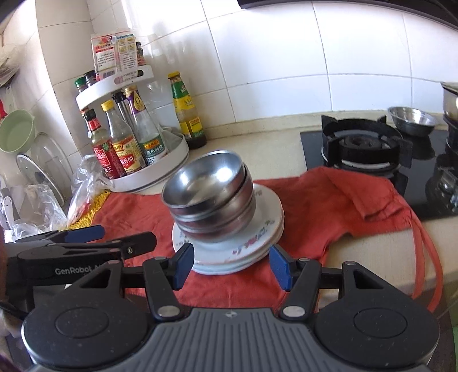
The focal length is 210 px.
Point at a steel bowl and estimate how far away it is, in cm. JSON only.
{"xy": [210, 180], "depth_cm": 29.4}
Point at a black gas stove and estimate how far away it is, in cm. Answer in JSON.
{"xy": [382, 152], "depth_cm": 32.9}
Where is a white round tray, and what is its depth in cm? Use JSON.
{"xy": [156, 172], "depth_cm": 54.9}
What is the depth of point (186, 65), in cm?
59.8
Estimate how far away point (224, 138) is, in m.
0.714
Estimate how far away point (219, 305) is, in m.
0.247
